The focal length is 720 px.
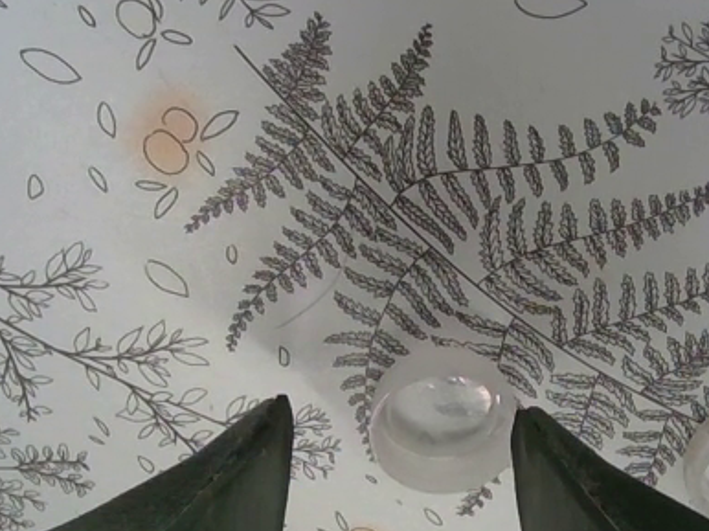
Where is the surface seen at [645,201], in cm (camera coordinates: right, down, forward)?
(5.9, -1.3, 14.3)

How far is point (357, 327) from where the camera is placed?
0.517 feet

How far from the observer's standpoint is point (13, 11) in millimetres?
137

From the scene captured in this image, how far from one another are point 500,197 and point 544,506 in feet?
0.205

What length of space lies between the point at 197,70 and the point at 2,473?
0.111 metres

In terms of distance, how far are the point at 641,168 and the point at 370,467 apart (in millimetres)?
92

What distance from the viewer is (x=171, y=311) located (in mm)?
158

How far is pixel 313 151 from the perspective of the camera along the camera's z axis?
0.143m

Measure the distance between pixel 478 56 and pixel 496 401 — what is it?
0.249ft

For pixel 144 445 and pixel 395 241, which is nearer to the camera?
pixel 395 241

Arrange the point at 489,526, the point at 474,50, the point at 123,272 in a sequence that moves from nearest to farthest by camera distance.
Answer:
the point at 474,50 → the point at 123,272 → the point at 489,526

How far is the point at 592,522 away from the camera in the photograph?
8.1cm

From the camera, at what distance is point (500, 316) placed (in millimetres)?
155

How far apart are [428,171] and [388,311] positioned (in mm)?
32

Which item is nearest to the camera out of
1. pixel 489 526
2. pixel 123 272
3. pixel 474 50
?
pixel 474 50

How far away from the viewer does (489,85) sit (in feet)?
0.447

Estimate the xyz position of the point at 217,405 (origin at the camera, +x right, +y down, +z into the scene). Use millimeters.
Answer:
(-31, 32, 167)

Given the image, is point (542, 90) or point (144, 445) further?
point (144, 445)

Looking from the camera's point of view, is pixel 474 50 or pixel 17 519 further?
pixel 17 519

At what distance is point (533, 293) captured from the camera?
152mm

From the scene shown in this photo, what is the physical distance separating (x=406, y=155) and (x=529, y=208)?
0.089 feet

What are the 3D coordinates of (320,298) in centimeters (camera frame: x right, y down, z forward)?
(-0.7, 0.7, 15.5)

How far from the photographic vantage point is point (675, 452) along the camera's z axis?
0.166 metres
